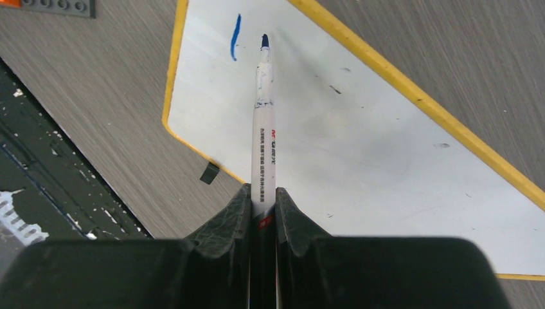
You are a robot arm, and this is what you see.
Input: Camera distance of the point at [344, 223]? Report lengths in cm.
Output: I'd say 27.0 cm.
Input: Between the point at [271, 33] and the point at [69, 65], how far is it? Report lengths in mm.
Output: Roughly 266 mm.
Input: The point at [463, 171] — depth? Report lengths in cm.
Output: Estimated at 14.9 cm.
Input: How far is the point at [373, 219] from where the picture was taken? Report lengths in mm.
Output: Maybe 236 mm.
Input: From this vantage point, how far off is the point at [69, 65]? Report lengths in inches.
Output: Roughly 11.5 in from the viewpoint.
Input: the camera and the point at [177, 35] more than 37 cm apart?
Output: no
